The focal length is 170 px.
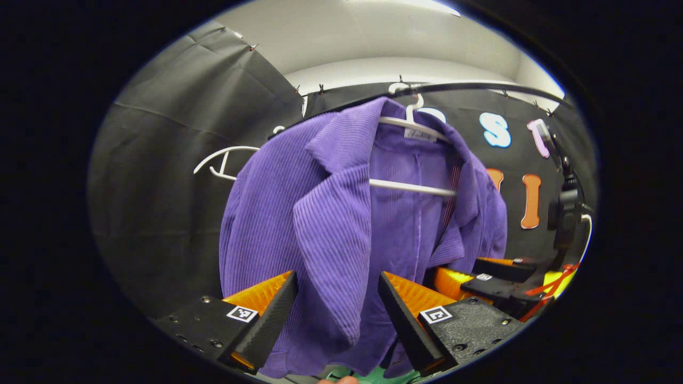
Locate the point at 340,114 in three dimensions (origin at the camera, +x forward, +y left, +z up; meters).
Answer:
(0.174, 0.001, 0.102)

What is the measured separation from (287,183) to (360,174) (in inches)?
2.83

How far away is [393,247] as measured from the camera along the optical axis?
189 millimetres

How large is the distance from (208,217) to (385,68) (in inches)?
91.58

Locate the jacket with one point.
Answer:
[341, 213]

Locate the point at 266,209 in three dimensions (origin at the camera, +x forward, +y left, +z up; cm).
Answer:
(15.0, 7.0, -1.6)

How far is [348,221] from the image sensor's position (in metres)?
0.125

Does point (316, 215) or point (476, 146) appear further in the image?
point (476, 146)

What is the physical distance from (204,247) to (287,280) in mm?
514

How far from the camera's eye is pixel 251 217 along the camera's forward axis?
0.464ft

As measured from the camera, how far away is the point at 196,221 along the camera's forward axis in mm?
392

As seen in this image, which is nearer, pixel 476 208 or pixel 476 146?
pixel 476 208

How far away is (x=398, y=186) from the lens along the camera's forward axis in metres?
0.190

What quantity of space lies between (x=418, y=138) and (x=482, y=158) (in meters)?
0.746

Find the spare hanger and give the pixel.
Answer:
(227, 160)

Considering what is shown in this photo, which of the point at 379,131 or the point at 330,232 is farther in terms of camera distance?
the point at 379,131

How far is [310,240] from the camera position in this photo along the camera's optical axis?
116 mm

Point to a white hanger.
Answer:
[411, 186]

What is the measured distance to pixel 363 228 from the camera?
132 mm

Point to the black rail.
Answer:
(480, 85)

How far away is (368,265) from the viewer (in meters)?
0.131
